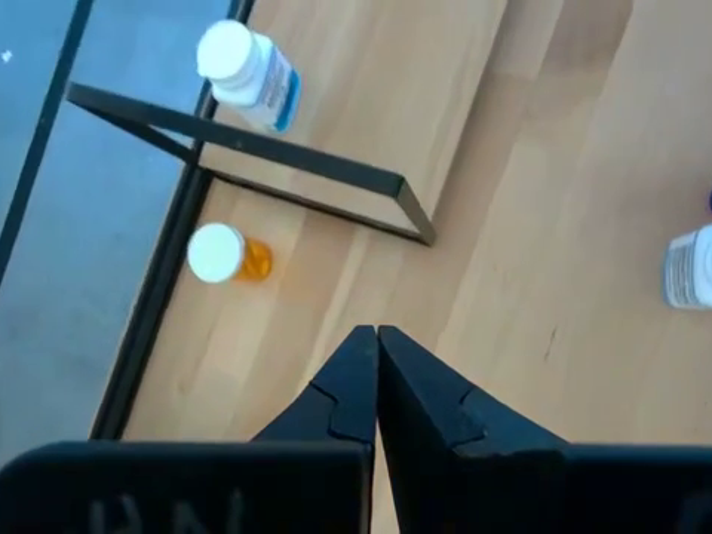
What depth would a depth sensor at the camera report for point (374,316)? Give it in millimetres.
389

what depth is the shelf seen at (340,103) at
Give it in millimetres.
370

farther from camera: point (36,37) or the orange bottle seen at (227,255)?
point (36,37)

